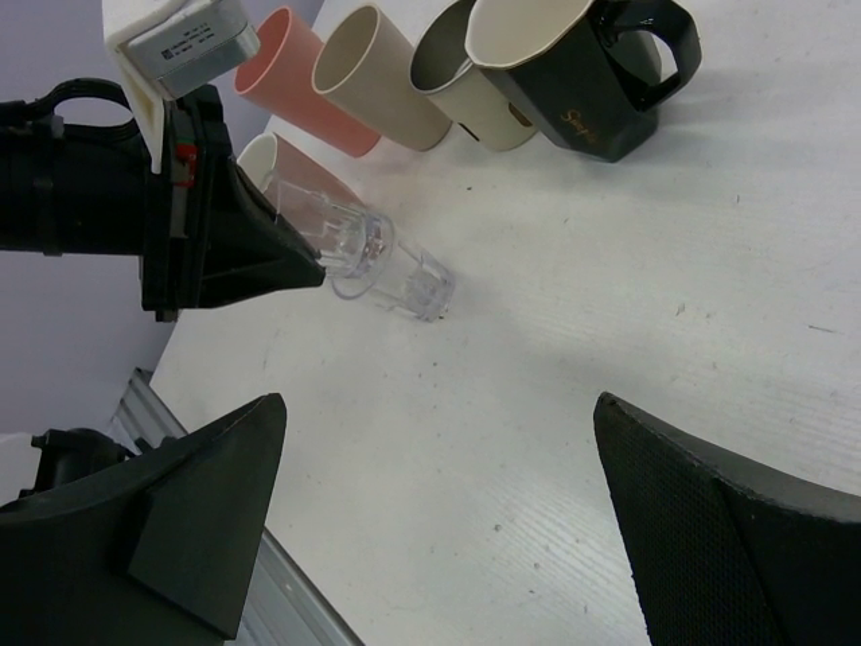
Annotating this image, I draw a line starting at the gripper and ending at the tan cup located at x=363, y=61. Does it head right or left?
Left.

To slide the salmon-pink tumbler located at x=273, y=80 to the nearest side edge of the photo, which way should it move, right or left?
Left.

